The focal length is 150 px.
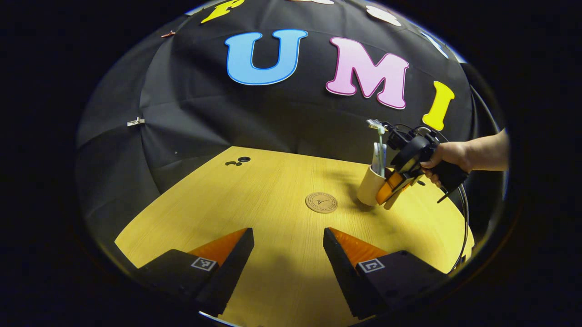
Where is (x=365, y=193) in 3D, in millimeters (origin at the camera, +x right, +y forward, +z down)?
(201, 346, 80)

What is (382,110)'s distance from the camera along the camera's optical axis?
47.4 cm

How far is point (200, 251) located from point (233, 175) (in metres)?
0.40

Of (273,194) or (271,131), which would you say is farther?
(271,131)

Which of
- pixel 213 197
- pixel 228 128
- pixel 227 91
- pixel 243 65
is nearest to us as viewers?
pixel 213 197

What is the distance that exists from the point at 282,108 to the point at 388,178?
1.530 ft

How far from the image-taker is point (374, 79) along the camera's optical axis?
0.40m

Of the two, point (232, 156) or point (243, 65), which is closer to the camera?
point (243, 65)

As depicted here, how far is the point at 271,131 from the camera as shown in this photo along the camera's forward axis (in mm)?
626

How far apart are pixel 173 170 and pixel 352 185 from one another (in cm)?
84.3

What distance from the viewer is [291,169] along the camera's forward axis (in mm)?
546

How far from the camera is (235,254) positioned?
0.09 m

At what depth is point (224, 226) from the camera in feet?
0.86

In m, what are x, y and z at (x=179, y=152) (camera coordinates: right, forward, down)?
(-0.576, 0.594, -0.082)

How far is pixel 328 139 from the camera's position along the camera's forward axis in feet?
2.00

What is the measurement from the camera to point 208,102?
1.720ft

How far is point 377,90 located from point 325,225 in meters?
0.57

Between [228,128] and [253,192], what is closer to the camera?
[253,192]

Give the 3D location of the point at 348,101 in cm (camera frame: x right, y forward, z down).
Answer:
(22.6, 48.1, -28.5)

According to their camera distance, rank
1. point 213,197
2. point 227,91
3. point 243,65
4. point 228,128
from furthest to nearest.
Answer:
point 228,128 → point 227,91 → point 243,65 → point 213,197

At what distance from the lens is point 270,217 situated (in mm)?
304

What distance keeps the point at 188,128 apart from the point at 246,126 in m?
0.31

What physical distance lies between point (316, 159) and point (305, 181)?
22.2 centimetres
